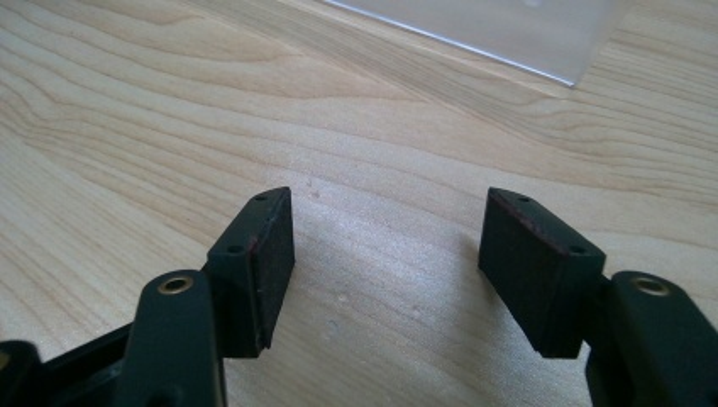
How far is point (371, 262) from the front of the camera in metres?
0.117

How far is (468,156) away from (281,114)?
7.4 centimetres

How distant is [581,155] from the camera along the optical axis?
0.136m

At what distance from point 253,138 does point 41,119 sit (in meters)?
0.087

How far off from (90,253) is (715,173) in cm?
21.7

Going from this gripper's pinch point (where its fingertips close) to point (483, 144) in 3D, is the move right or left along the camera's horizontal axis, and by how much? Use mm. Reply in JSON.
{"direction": "right", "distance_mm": 38}

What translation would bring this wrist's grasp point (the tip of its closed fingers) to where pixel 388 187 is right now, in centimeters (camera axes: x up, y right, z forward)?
(1.2, 0.2, 1.7)

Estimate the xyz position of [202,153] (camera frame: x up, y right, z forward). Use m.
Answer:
(0.019, -0.058, 0.137)

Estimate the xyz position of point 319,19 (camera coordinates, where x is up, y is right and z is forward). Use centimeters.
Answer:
(8.7, -1.8, 17.3)

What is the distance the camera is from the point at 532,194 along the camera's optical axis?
0.418 ft

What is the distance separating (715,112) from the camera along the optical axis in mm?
145

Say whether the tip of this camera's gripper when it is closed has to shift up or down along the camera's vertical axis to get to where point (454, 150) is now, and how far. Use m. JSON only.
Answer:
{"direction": "up", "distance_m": 0.026}

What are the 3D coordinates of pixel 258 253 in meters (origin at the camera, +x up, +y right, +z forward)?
(-0.010, -0.019, 0.070)

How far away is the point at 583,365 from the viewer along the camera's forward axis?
97 mm

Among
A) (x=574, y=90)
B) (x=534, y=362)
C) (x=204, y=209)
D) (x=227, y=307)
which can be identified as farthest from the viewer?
(x=574, y=90)

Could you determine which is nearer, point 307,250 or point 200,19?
point 307,250

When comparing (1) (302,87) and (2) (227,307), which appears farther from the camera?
(1) (302,87)

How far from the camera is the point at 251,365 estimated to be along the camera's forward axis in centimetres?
10.2

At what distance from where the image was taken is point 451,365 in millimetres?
102

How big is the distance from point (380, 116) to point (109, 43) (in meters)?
0.130

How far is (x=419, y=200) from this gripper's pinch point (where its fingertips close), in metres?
0.020

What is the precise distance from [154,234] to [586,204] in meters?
0.147

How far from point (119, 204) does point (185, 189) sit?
2.3 cm

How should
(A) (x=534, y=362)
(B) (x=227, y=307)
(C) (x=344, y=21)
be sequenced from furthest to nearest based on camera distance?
(C) (x=344, y=21) → (A) (x=534, y=362) → (B) (x=227, y=307)

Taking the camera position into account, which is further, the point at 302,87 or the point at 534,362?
the point at 302,87

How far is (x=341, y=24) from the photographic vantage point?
0.562ft

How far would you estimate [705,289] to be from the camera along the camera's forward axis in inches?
4.40
